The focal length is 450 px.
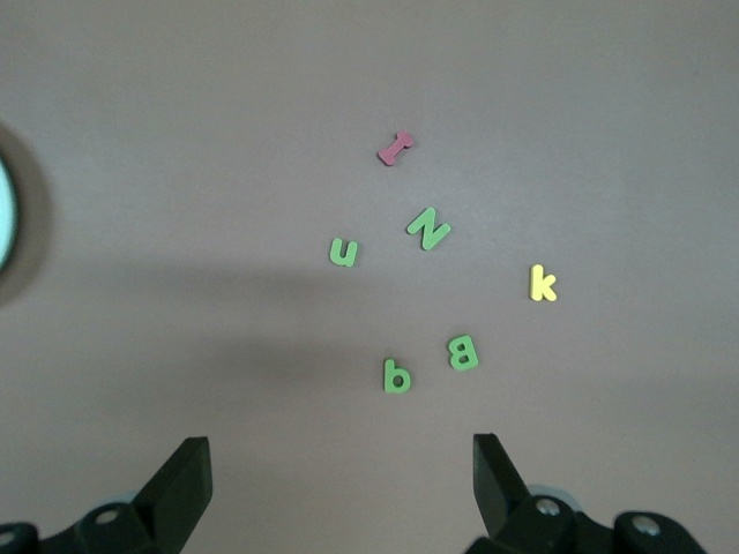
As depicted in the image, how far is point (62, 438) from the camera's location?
0.437m

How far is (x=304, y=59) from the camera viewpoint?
1.333 feet

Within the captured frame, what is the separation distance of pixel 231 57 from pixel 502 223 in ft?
0.962

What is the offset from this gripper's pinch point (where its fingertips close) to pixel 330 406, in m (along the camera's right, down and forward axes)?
(-0.029, 0.064, 0.267)

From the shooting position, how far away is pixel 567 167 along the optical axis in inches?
16.20

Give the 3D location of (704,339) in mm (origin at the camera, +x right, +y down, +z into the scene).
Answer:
(318, 58, 422)

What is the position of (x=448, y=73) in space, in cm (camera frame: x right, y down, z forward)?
(7.0, -18.8, 40.6)

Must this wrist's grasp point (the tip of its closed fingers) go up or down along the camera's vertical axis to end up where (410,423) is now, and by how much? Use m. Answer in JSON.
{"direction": "down", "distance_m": 0.080}

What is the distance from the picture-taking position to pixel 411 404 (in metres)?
0.430

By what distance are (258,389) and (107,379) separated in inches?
5.80

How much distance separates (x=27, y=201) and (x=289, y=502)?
0.383m

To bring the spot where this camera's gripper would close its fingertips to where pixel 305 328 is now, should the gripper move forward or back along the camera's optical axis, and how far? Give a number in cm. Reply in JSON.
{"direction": "forward", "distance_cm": 26.2}

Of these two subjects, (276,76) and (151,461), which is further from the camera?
(151,461)

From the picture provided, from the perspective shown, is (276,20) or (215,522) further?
(215,522)

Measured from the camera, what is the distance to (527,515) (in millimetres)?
102

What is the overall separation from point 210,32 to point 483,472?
1.417ft

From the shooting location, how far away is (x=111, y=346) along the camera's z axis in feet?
1.407

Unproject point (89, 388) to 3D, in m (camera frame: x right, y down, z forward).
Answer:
(-0.276, 0.107, 0.432)

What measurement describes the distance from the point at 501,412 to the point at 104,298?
0.397 meters

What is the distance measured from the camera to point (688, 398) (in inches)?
16.79

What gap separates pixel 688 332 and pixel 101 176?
576 millimetres

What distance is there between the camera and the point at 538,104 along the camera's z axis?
0.407 metres

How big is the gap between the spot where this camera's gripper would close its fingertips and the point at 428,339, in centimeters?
27.0

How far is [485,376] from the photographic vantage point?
42.7 cm
